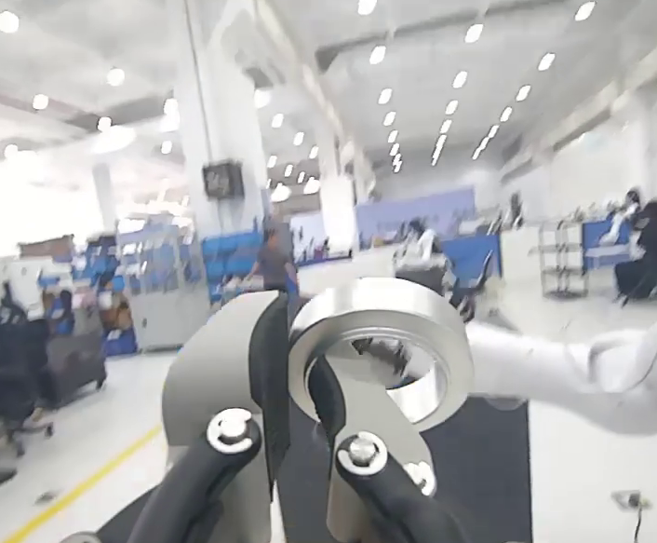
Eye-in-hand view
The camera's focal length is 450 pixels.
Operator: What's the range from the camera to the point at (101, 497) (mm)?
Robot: It's about 2234 mm away.
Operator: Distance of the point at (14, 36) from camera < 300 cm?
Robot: No.
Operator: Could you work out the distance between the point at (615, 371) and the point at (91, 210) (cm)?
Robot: 822.8 cm
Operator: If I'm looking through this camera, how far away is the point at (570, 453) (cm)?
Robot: The camera is 225.6 cm from the point at (570, 453).
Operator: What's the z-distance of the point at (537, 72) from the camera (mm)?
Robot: Roughly 7793 mm.
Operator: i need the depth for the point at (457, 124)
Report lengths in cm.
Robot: It's about 812.3 cm away.
